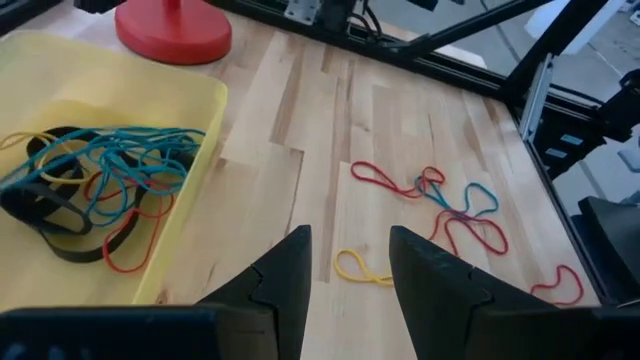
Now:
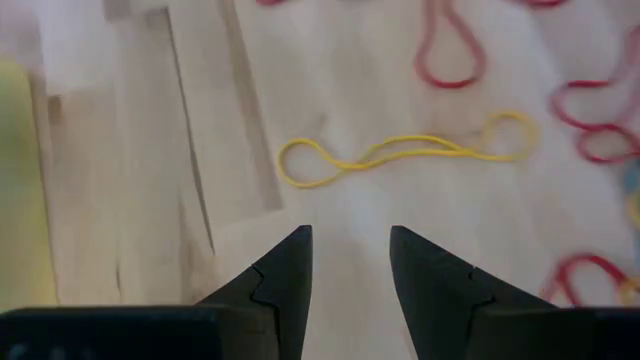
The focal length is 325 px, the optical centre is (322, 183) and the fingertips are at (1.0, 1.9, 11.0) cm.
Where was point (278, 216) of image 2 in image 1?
[324, 286]
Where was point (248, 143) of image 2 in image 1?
[321, 239]
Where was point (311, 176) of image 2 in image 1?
[350, 273]
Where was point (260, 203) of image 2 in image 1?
[317, 275]
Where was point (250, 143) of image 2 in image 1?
[322, 239]
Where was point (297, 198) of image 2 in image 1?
[338, 282]
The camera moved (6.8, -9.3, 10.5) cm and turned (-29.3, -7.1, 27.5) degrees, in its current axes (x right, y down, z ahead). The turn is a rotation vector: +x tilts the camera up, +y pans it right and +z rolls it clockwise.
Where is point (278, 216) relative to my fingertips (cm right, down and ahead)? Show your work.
Match in image 1: (324, 286)
Lens distortion: small
Without the rotation = (324, 286) rotated by (29.3, 7.1, -27.5) degrees = (371, 100)
Disparity in y = 100 - 216 = -116 px
Pixels from centre = 100 - 183 = -83 px
Depth = (focal length · move down - pixels from centre · move ahead) / disparity = (325 · (-9.3) - (-83) · 10.5) / (-116) = (-3022.5 - (-871.5)) / (-116) = -2151 / (-116) = 18.5 cm
Right of the camera = (x - centre x) · depth / focal length = (278 - 322) · 18.5 / 325 = -2.5 cm
Down from the camera = (y - centre y) · depth / focal length = (216 - 183) · 18.5 / 325 = 1.9 cm
Offset = (right, down, depth) - fingertips = (-2.5, 1.9, 18.5) - (1.0, 1.9, 11.0) = (-3.5, 0.0, 7.5) cm
Would closing now pinch that exact spot? no
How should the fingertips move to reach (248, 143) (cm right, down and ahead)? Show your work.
Match in image 1: (321, 239)
Lens distortion: small
Without the rotation = (321, 239) rotated by (29.3, 7.1, -27.5) degrees = (348, 57)
Disparity in x = 348 - 248 = 100 px
Pixels from centre = 348 - 322 = 26 px
Depth = (focal length · move right - pixels from centre · move ahead) / disparity = (325 · 6.8 - 26 · 10.5) / 100 = (2210 - 273) / 100 = 1937 / 100 = 19.4 cm
Right of the camera = (x - centre x) · depth / focal length = (248 - 322) · 19.4 / 325 = -4.4 cm
Down from the camera = (y - centre y) · depth / focal length = (143 - 183) · 19.4 / 325 = -2.4 cm
Offset = (right, down, depth) - fingertips = (-4.4, -2.4, 19.4) - (1.0, 1.9, 11.0) = (-5.4, -4.3, 8.4) cm
Would closing now pinch that exact spot? no
